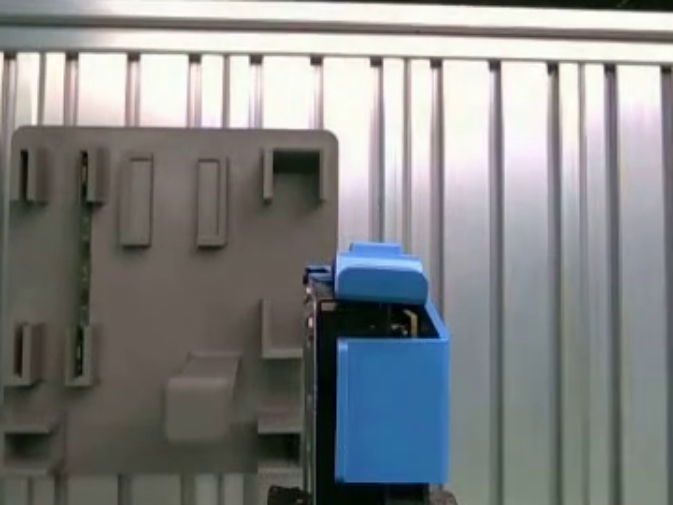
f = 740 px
what depth is the spot at pixel (522, 500) at
I need it in cm. No need to be exact.
50 cm

Depth reading at the spot at pixel (131, 427) (cm)? No need to be exact.
46 cm

Depth reading at the spot at pixel (442, 158) (cm)? No need to be exact.
49 cm

At what distance from the camera does the spot at pixel (195, 260) appear (cm)? No need to be exact.
46 cm

Distance between the spot at pixel (137, 6) and the spot at pixel (442, 158) please
I need it in cm. No need to be exact.
22 cm

Give me the depth of the spot at pixel (137, 6). I need it in cm. No need to be exact.
47 cm

Camera-to-spot at pixel (528, 60) range (cm)? No need to be exact.
49 cm

